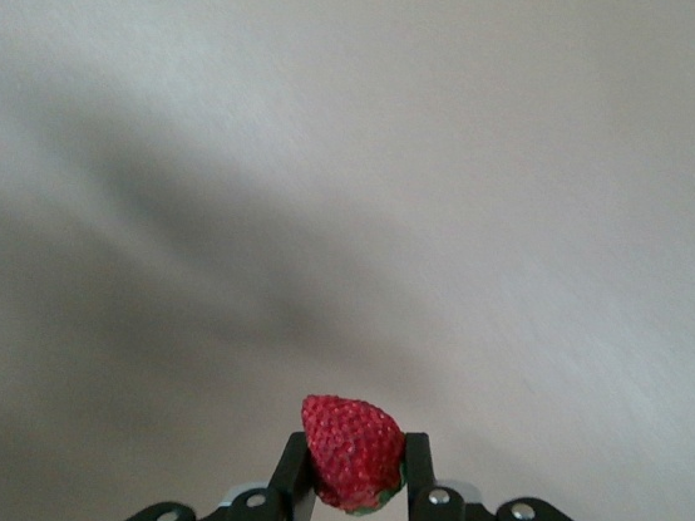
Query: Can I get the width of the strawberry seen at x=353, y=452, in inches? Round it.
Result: 1 in
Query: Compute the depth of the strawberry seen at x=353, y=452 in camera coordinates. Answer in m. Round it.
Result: 0.13 m
